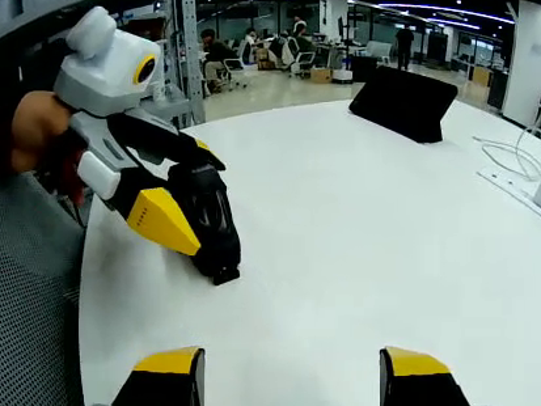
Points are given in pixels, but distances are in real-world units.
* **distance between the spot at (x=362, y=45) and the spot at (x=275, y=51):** 5.8 ft.
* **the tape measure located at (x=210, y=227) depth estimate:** 0.7 ft.
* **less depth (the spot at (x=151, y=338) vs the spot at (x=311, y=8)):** The spot at (x=151, y=338).
